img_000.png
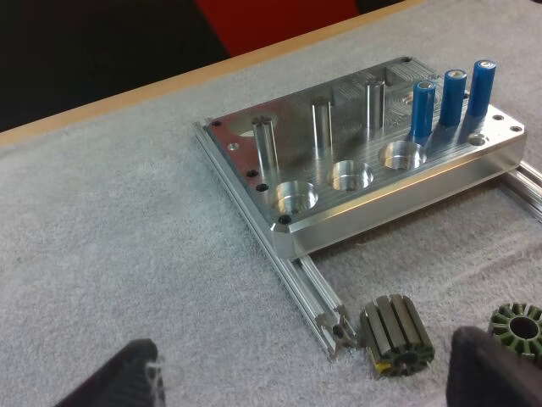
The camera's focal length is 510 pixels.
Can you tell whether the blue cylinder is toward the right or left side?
right
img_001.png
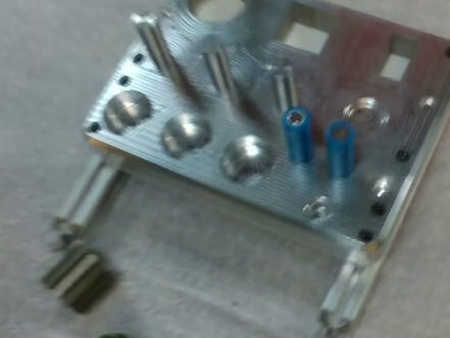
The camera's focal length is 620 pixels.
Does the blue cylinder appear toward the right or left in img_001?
right
